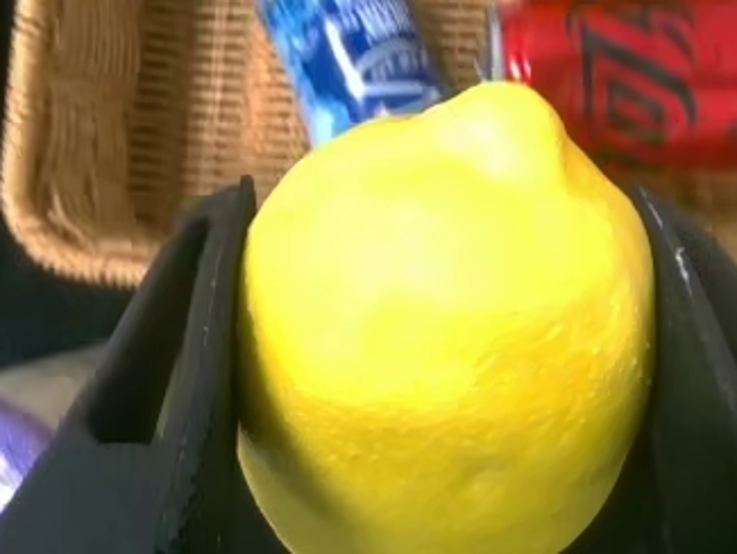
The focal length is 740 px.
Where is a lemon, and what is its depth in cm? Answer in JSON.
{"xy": [447, 296], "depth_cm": 9.1}
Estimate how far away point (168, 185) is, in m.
0.273
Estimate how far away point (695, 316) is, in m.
0.100
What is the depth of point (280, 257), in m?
0.102
